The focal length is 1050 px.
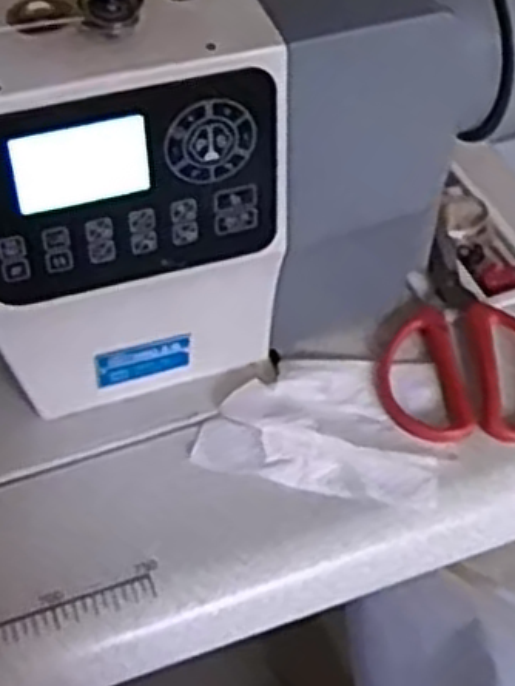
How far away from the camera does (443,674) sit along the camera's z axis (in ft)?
2.586

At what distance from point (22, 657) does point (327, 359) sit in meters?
0.242

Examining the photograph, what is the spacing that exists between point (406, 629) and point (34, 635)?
36.3 centimetres

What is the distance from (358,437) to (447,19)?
0.761ft

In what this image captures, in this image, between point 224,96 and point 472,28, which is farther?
point 472,28

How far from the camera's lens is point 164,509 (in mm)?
590

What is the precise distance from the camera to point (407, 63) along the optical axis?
20.49 inches

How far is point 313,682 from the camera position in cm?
122.4

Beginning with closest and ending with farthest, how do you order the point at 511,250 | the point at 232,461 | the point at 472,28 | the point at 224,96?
the point at 224,96, the point at 472,28, the point at 232,461, the point at 511,250

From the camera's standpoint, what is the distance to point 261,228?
1.739ft

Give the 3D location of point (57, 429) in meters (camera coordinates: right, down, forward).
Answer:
(-0.119, 0.051, 0.624)

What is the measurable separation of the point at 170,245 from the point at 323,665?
2.714ft

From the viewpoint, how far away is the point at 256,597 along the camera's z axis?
22.03 inches

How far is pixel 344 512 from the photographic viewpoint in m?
0.578

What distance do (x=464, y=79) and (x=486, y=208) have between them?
18.4cm

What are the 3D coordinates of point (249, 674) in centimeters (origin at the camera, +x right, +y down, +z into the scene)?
(-1.0, 37.8, 122.6)

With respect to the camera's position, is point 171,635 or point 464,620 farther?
point 464,620

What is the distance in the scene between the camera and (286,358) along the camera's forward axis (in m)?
0.642

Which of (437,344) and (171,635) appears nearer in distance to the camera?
(171,635)

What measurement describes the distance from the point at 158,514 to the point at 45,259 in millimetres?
170

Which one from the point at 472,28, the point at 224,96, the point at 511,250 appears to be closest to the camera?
the point at 224,96

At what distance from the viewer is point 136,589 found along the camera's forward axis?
54.3 centimetres

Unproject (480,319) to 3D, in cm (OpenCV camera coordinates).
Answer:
(13.7, -1.5, 65.4)
